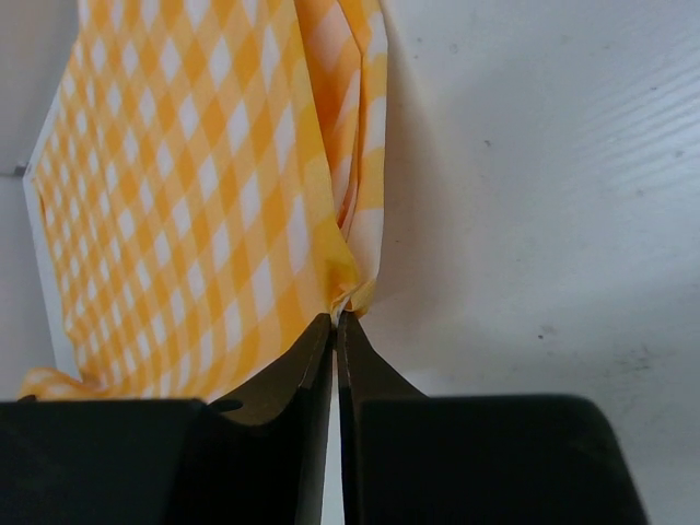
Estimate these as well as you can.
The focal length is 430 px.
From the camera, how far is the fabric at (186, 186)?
31.9 cm

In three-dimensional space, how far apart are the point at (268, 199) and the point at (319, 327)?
14.2 cm

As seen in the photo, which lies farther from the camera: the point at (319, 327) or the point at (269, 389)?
The point at (319, 327)

